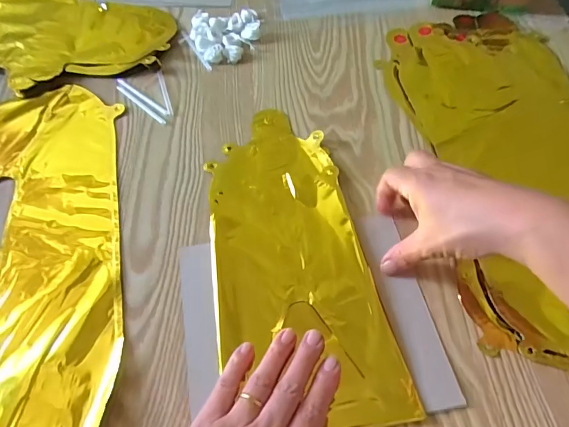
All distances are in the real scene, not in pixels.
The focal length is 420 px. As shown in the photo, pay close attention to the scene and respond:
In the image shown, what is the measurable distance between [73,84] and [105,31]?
96 mm

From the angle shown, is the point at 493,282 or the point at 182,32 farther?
the point at 182,32

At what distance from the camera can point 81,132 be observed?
44.1 centimetres

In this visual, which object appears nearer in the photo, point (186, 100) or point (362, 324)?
point (362, 324)

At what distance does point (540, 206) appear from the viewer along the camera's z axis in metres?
0.250

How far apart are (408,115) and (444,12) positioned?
202 mm

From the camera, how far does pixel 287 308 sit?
33.4 cm

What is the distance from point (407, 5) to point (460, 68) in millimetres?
142

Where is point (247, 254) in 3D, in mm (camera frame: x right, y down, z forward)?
(-33, 35, 361)

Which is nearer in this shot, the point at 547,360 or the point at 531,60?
the point at 547,360

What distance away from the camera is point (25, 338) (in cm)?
32.6

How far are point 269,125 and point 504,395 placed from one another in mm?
319

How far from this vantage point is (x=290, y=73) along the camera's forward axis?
488 millimetres

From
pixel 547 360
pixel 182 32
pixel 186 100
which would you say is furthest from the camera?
pixel 182 32

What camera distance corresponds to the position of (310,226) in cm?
37.6

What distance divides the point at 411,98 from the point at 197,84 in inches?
9.59

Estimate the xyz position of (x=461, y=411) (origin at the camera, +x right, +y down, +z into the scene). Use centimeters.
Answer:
(12.5, 14.0, 29.5)

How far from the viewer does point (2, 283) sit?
35.4cm

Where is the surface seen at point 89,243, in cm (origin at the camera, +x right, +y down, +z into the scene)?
(-17.7, 2.7, 37.4)

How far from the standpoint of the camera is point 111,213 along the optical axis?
38.9cm

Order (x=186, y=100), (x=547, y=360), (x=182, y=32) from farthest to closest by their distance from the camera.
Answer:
(x=182, y=32) → (x=186, y=100) → (x=547, y=360)

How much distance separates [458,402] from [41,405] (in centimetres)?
30.0

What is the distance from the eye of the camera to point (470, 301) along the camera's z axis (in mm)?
340
